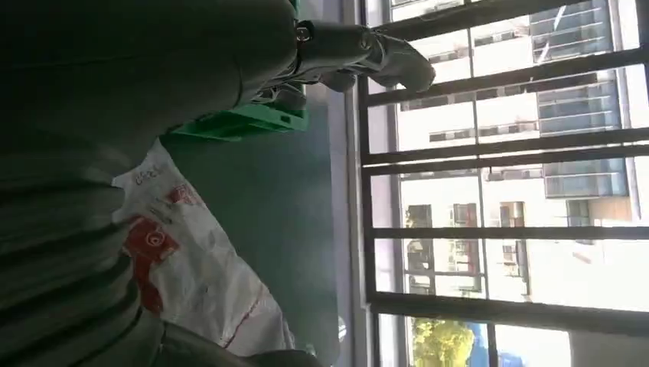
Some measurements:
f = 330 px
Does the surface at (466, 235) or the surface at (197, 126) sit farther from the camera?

the surface at (466, 235)

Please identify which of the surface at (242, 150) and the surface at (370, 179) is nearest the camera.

the surface at (242, 150)

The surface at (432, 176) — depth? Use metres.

2.74 metres

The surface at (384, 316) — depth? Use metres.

2.51 metres

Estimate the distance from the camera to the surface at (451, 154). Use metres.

2.62 metres

